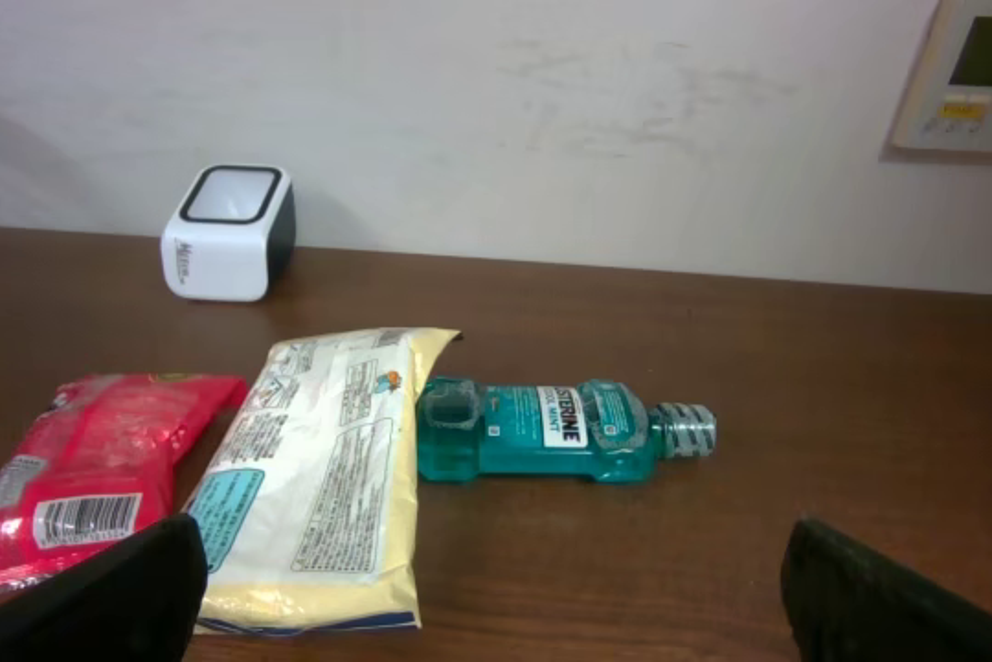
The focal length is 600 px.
Find the true width of the barcode located at (81, 521).
2.2 centimeters
Q: distance between the bottle located at (555, 431) and the barcode located at (81, 521)?
23.2 centimeters
